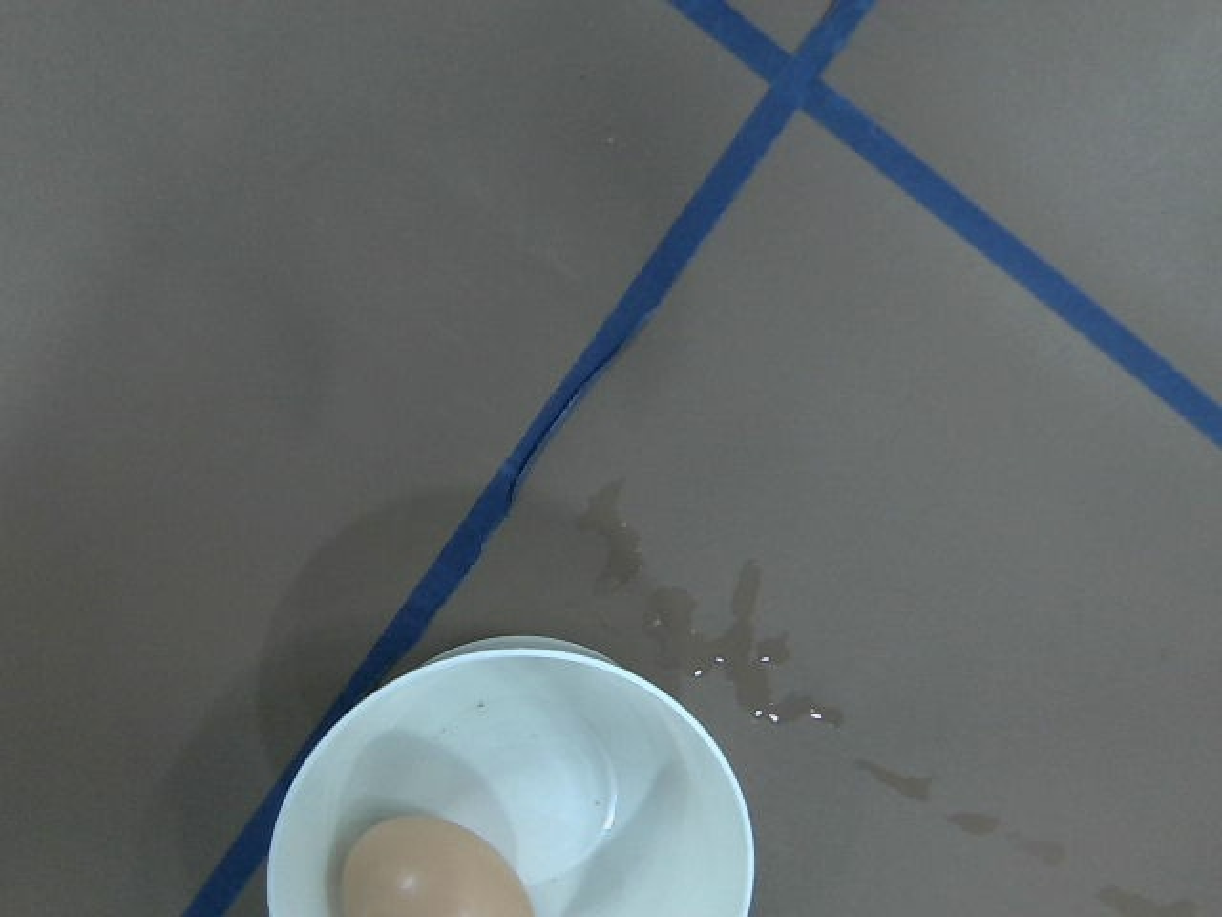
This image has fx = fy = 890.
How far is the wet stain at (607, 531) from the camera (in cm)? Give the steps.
Real span ≈ 2.8 cm
Endpoints: (597, 493), (622, 583)
Apparent span = √((622 - 597)² + (583 - 493)²) = 93 px
Distance = focal length · real span / apparent span = 890 · 2.8 / 93 = 26.8 cm
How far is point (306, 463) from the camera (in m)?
0.250
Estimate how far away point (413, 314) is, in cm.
24.8
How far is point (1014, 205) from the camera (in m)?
0.261
